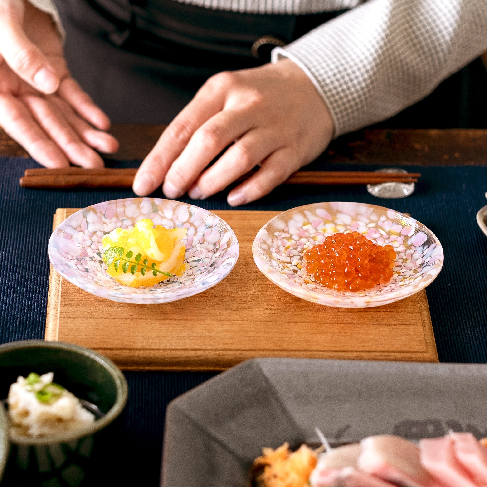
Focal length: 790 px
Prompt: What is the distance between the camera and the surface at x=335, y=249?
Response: 15 inches

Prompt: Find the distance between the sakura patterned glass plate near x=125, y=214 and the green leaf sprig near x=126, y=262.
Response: 2 inches

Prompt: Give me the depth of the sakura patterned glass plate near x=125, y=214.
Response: 16 inches

